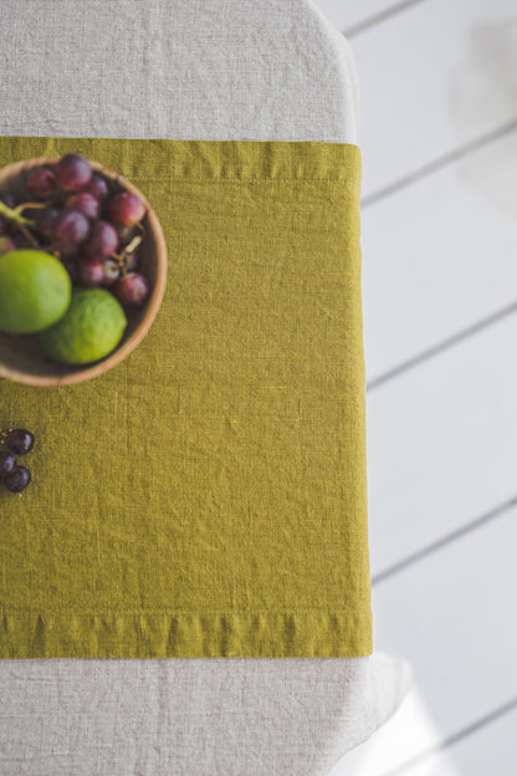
What is the true length of the green lime seen at [86, 328], not its size in pixels, in m? 0.057 m
Estimate how far from the lens the green lime seen at [86, 328] is. [m] 0.560 m
